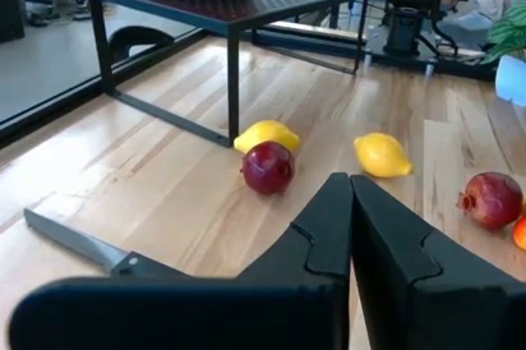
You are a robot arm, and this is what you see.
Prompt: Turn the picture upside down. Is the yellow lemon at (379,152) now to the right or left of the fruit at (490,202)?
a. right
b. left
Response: a

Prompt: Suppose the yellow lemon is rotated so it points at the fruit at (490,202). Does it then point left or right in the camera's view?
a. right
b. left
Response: a

